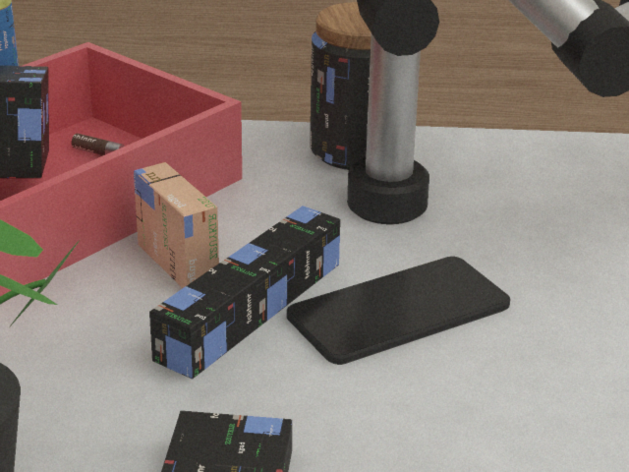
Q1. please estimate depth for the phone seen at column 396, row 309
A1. From the viewpoint of this photo, the phone seen at column 396, row 309 is 0.925 m away.

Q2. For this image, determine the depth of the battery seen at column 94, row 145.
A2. The depth of the battery seen at column 94, row 145 is 1.136 m.

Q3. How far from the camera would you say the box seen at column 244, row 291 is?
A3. The z-distance from the camera to the box seen at column 244, row 291 is 0.882 m.

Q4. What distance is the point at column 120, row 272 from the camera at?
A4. The camera sees the point at column 120, row 272 at a depth of 0.977 m.

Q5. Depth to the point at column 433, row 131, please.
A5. The distance between the camera and the point at column 433, row 131 comes out to 1.205 m.

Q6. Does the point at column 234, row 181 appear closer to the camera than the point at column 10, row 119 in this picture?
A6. No

